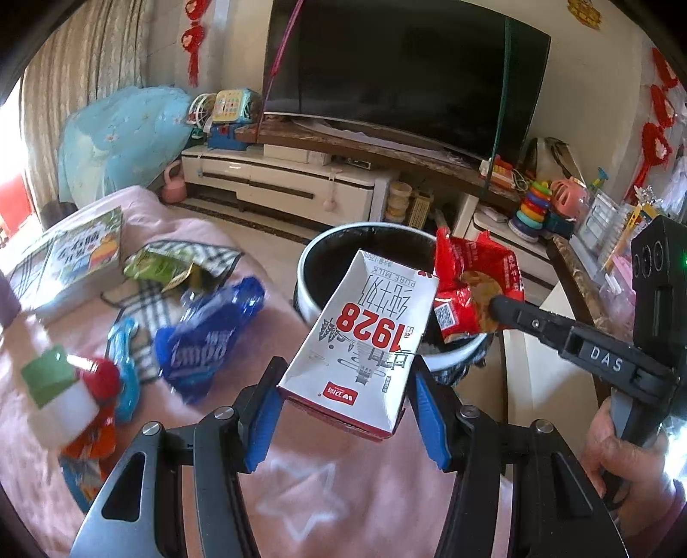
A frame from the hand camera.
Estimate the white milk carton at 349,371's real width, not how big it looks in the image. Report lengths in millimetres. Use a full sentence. The span of the white milk carton at 349,371 from edge to edge is 44 mm.
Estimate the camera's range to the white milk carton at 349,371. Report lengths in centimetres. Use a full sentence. From the viewpoint of this photo, the white milk carton at 349,371 is 10.4 cm away.
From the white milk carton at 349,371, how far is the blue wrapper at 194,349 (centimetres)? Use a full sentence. A straight line from the white milk carton at 349,371 to the blue wrapper at 194,349 would be 11.2 cm long.
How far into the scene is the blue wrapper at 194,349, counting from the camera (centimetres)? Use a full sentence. The camera sees the blue wrapper at 194,349 at a depth of 15.2 cm.
